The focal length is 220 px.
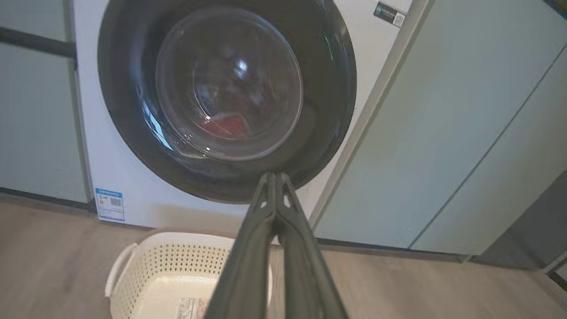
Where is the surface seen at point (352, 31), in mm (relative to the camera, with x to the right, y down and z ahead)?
(140, -243, 428)

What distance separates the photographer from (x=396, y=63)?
1.537ft

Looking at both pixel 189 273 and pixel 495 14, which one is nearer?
pixel 495 14

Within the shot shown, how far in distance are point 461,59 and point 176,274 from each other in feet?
2.90

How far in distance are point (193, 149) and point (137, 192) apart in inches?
8.81

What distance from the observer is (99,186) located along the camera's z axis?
22.18 inches

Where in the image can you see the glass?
(221, 75)

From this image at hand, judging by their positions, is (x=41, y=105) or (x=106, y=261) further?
(x=106, y=261)

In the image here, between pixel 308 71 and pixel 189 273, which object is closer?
pixel 308 71

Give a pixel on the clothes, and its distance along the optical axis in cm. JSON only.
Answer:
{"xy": [228, 126], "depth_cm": 52.5}

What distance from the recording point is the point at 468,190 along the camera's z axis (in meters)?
0.71

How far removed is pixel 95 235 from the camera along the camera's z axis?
2.030 ft

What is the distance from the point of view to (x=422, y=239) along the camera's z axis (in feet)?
2.71

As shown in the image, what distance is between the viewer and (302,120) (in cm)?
49.3

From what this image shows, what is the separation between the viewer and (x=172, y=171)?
1.696 ft

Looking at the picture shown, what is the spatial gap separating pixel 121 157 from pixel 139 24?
12.33 inches

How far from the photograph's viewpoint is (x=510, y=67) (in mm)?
510

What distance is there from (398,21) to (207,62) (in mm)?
397

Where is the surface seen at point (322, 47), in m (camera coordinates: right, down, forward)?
(0.077, -0.204, 0.417)
